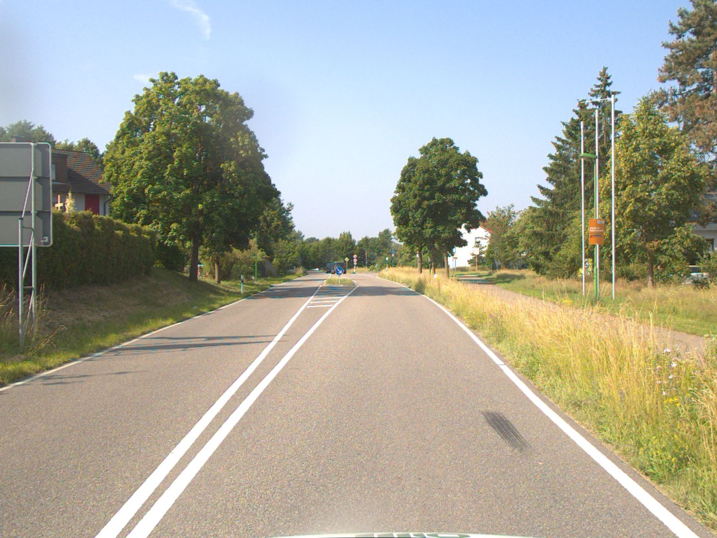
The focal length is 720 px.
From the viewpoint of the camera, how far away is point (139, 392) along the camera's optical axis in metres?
8.86

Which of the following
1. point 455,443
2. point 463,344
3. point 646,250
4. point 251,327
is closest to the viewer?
point 455,443

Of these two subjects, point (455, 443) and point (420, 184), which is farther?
point (420, 184)

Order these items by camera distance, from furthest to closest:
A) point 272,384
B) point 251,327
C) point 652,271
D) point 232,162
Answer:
point 652,271 → point 232,162 → point 251,327 → point 272,384

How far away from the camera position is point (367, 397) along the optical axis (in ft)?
27.2

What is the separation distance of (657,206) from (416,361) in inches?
961

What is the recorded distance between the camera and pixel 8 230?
1307 centimetres

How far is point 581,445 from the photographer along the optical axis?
20.7 ft

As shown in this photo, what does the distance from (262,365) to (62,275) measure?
40.1ft

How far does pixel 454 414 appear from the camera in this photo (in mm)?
7486

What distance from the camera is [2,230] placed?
513 inches

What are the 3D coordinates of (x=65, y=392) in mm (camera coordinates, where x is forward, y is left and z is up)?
(9216, 3698, -1479)

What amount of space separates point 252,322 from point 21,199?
7.72m

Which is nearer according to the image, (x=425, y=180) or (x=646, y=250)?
(x=646, y=250)

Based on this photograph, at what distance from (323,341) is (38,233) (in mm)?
5557

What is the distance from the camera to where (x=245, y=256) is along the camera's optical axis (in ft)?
171

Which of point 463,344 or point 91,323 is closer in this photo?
point 463,344

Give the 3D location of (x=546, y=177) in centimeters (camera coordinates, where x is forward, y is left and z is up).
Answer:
(6322, -1652, 762)

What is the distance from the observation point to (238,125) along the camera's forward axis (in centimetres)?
3601

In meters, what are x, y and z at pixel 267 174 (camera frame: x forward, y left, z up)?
(44.45, 5.56, 5.54)

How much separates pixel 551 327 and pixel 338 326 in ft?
27.9

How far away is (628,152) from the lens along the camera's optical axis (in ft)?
105

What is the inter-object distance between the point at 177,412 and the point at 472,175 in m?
46.6
